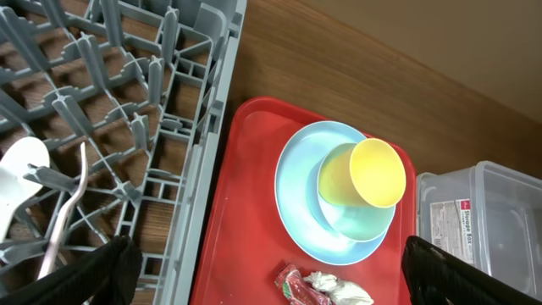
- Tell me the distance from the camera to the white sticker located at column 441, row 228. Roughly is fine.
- Somewhere near 38 centimetres.
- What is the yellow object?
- a cup
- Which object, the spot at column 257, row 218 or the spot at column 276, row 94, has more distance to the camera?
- I'd go with the spot at column 276, row 94.
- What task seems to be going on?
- sorting or clearing dishes
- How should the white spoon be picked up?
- Grip it gently by the handle and lift it clear of the rack's prongs.
